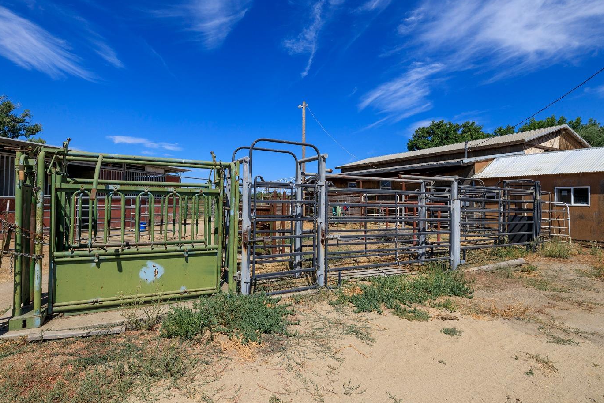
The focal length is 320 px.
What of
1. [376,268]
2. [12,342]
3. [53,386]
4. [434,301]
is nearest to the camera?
[53,386]

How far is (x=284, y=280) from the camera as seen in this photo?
22.2ft

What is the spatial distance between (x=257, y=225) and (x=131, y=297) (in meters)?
5.56

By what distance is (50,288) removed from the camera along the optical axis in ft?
14.3

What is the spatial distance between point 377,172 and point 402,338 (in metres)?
21.9

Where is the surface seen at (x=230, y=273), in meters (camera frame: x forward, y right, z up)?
(5.43, -1.22, -1.22)

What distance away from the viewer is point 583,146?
2483 cm

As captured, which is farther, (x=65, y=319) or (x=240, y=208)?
(x=240, y=208)

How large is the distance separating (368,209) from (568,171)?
390 inches

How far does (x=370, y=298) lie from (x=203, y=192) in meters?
3.37

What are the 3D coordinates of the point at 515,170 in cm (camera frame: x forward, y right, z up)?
(1578, 1025, 149)

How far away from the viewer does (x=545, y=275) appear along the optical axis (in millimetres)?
8087

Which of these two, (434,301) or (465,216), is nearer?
(434,301)

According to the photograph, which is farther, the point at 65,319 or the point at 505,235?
the point at 505,235

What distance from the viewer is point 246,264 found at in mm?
5358

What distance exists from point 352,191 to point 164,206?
3.57m

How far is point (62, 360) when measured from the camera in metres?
3.45

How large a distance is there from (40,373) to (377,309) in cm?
438

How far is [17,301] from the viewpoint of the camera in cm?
414

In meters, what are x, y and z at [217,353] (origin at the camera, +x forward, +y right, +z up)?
(3.79, -0.99, -1.79)

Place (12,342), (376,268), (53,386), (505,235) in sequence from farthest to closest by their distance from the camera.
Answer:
1. (505,235)
2. (376,268)
3. (12,342)
4. (53,386)

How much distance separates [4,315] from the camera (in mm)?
4566

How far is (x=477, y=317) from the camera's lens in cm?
514
